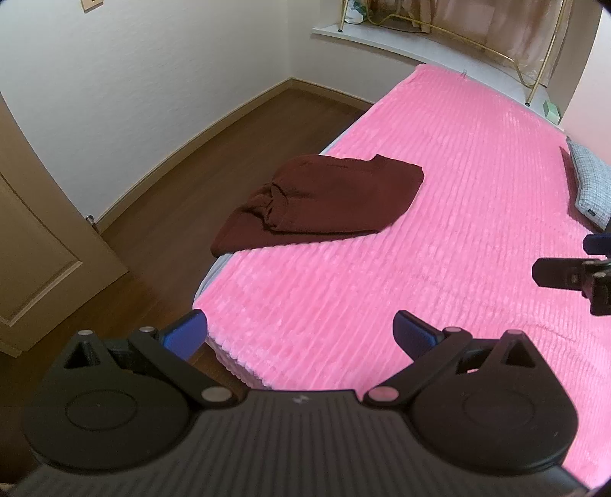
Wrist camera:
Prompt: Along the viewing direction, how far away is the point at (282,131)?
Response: Looks like 156.1 cm.

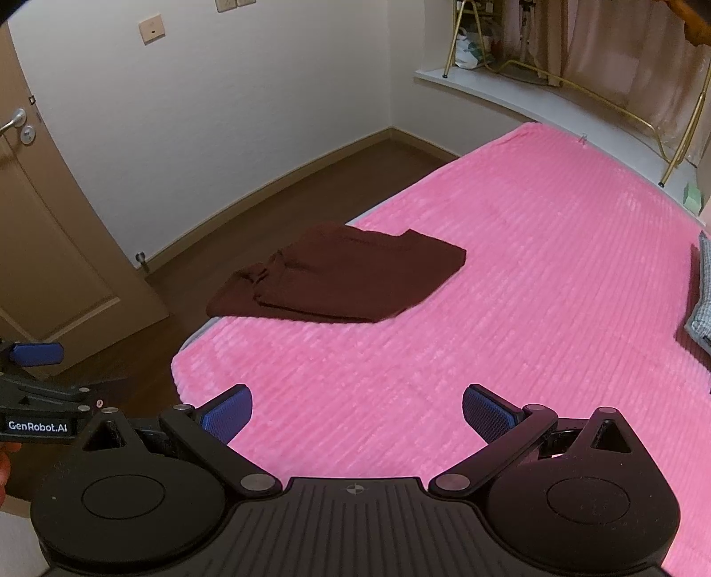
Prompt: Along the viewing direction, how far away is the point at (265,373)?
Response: Looks like 52.8 cm.

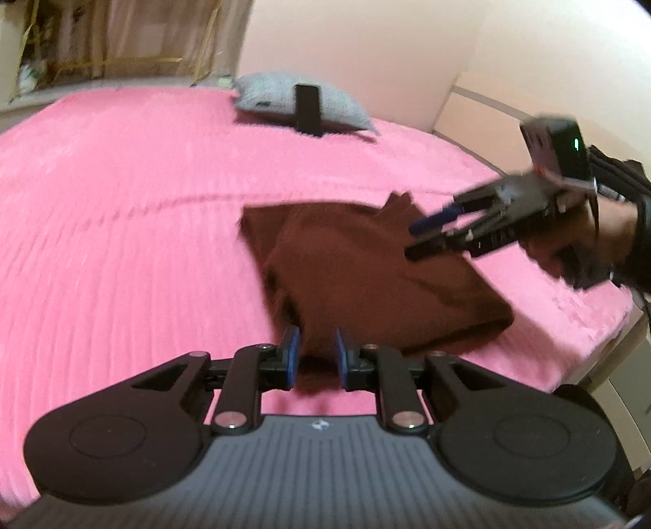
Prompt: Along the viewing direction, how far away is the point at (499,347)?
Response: Looks like 29.1 cm.

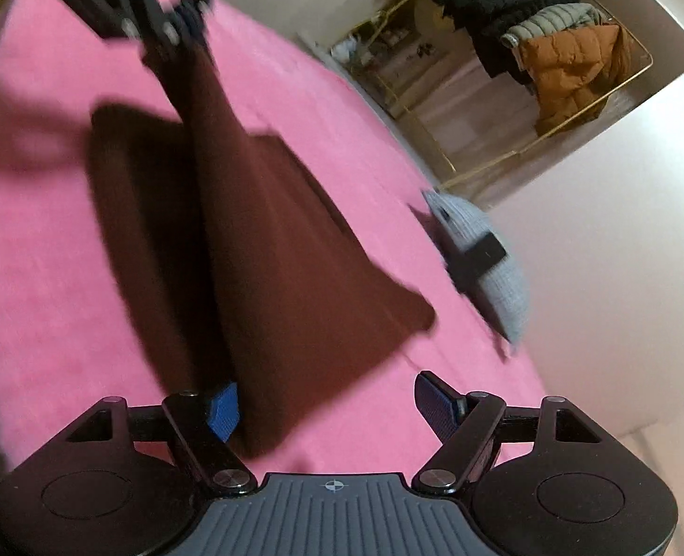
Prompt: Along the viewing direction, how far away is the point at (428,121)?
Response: Looks like 214.0 cm.

